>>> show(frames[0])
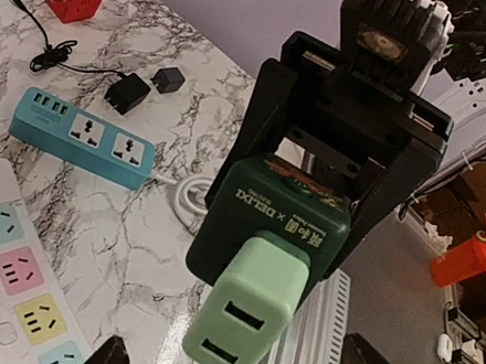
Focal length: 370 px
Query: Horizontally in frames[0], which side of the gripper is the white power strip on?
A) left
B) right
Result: A
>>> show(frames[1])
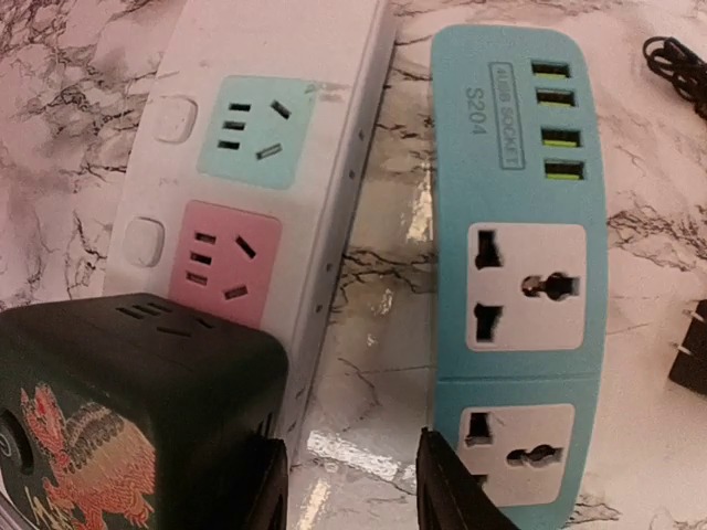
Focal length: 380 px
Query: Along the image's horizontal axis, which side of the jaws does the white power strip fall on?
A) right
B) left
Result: B
